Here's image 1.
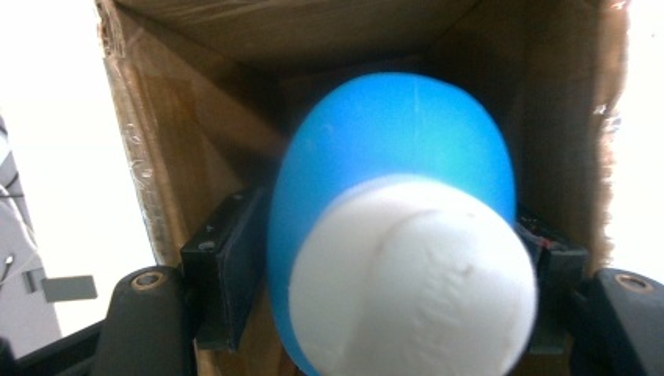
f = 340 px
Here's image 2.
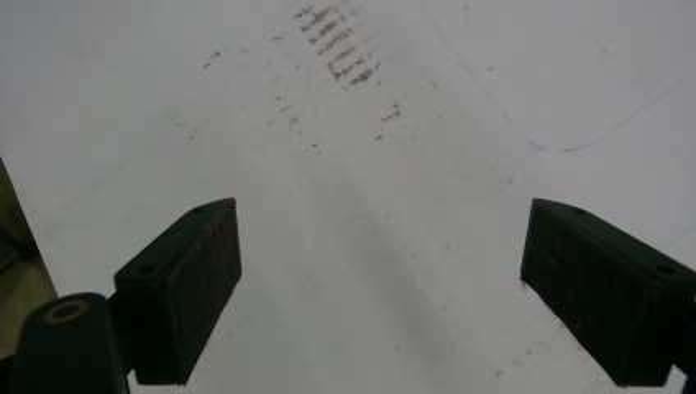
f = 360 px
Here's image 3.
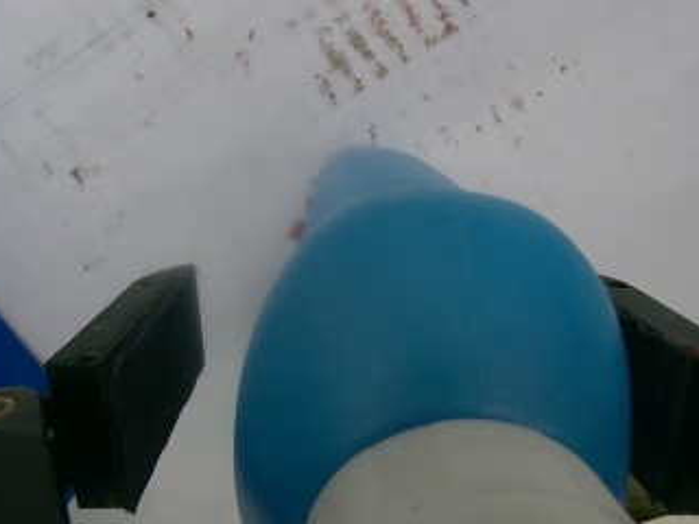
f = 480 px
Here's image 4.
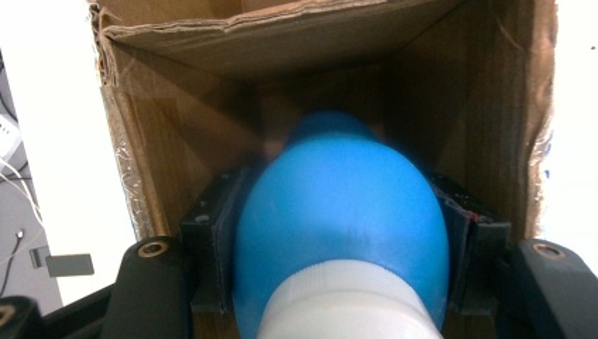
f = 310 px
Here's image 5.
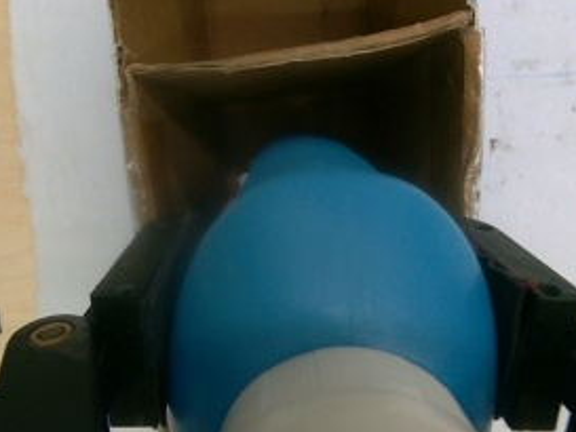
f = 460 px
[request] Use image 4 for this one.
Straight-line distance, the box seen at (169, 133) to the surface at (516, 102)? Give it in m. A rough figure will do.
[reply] about 0.10 meters
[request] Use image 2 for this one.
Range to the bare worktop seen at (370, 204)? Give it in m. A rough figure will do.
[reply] about 0.25 meters
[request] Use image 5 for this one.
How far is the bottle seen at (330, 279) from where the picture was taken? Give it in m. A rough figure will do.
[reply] about 0.07 meters
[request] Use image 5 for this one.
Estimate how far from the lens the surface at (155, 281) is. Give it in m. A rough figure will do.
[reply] about 0.08 meters
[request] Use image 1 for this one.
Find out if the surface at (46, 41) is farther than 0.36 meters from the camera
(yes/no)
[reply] no
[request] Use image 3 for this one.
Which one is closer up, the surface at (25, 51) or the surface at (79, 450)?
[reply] the surface at (79, 450)
